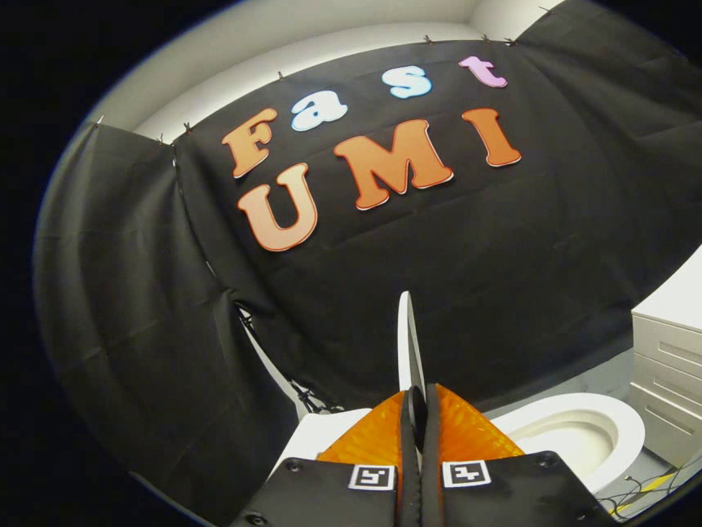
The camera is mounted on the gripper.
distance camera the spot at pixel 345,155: 100.4cm
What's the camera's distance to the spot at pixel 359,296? 108.2cm
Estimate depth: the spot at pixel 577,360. 92.0cm
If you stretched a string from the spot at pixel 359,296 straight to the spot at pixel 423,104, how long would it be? 98.6cm
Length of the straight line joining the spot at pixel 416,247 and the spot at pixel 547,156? 78.4cm
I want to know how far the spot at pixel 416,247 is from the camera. 100.2cm
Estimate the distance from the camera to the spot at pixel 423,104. 93.7cm
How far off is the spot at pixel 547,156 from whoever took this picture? 86.4cm
